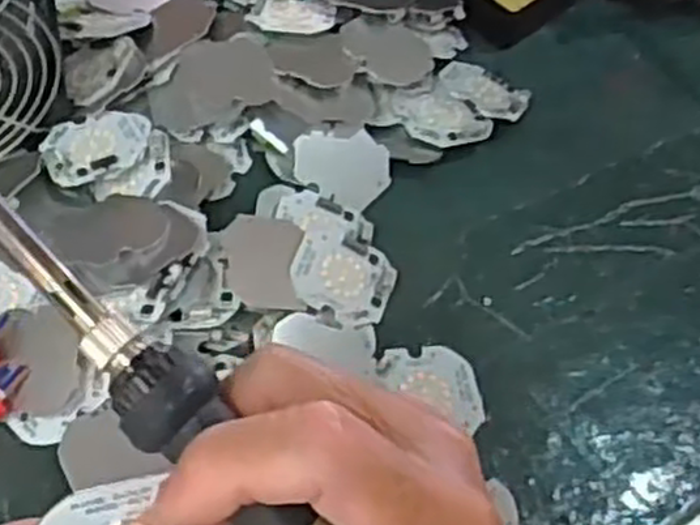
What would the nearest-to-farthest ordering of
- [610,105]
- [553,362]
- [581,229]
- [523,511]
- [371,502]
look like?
1. [371,502]
2. [523,511]
3. [553,362]
4. [581,229]
5. [610,105]

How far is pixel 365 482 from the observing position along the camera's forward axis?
187mm

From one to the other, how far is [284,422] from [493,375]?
24.6 cm

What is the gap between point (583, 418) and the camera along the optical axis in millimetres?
417

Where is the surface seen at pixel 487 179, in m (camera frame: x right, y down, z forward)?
(0.070, -0.043, 0.486)

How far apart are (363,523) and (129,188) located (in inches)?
10.95

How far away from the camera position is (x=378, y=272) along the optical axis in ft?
1.435

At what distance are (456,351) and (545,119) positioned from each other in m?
0.159

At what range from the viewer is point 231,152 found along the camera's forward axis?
0.466 m

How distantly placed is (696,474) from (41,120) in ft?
1.082

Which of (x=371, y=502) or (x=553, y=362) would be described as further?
(x=553, y=362)

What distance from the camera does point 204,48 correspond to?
1.550 feet

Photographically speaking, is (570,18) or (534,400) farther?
(570,18)

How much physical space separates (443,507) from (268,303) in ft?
0.717

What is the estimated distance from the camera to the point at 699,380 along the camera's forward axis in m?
0.440

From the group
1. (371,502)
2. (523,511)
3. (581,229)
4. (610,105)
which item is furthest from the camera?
(610,105)

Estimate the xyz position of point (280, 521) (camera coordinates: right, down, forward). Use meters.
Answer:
(-0.015, 0.055, 0.201)

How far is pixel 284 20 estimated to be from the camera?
19.32 inches

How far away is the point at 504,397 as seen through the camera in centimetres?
41.6

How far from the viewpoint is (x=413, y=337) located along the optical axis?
1.395 ft

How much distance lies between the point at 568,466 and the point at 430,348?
75mm

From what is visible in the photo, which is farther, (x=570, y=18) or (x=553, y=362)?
(x=570, y=18)

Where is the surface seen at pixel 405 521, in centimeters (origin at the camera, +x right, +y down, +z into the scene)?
(1.1, 5.2, 19.4)
